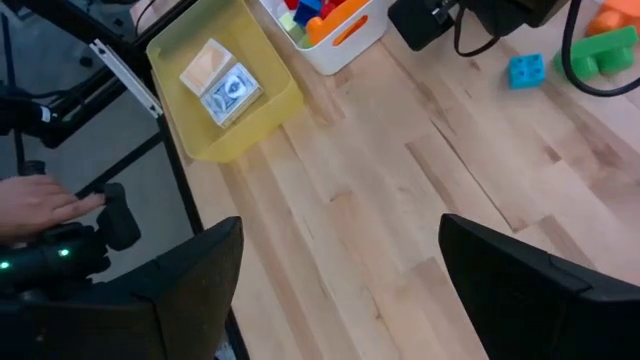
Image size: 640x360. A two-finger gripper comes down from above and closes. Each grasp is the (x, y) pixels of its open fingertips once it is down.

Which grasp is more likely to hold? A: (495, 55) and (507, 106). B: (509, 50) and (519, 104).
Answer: B

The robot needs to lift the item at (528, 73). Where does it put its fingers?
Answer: [[515, 54], [529, 97]]

